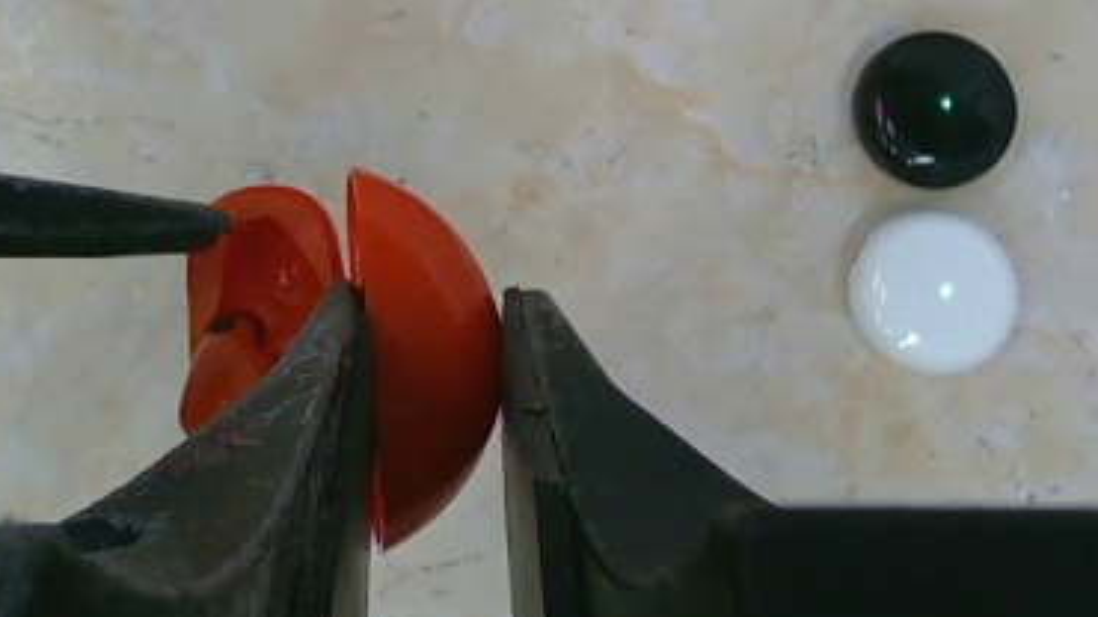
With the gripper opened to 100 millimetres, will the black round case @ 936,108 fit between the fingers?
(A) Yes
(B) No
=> (A)
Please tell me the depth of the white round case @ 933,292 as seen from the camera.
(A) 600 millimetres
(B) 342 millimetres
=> (B)
